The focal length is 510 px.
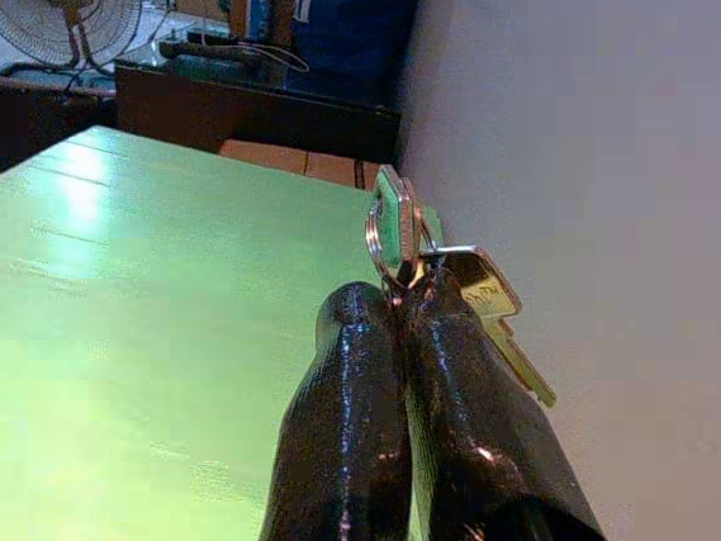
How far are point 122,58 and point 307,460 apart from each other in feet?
3.243

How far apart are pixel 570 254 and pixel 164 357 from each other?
272 millimetres

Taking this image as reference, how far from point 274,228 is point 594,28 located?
0.322 meters

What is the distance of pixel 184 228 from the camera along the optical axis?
18.85 inches

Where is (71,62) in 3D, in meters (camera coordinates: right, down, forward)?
(-0.758, -0.546, 1.325)

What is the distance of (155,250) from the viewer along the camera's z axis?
0.442 meters

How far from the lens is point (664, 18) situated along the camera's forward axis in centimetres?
26.5

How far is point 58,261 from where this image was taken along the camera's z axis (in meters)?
0.400

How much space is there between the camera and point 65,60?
131.9 centimetres

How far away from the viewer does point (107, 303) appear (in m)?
0.373

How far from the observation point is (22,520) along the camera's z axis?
24.0cm

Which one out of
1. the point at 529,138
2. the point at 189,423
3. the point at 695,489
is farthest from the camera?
the point at 529,138

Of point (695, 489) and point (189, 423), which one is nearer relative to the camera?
point (695, 489)

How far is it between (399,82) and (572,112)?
0.738m

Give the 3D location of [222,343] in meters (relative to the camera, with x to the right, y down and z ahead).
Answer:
(-0.099, 0.053, 0.364)

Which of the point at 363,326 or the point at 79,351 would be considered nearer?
the point at 363,326

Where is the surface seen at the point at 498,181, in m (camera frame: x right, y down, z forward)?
(0.122, -0.078, 0.453)

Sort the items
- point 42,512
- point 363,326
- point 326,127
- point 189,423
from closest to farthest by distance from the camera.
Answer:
point 363,326 < point 42,512 < point 189,423 < point 326,127

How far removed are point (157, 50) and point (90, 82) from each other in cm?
51.1

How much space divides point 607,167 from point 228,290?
287mm

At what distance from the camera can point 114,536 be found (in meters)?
0.242

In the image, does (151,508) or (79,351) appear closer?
(151,508)

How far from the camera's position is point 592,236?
29.6 cm
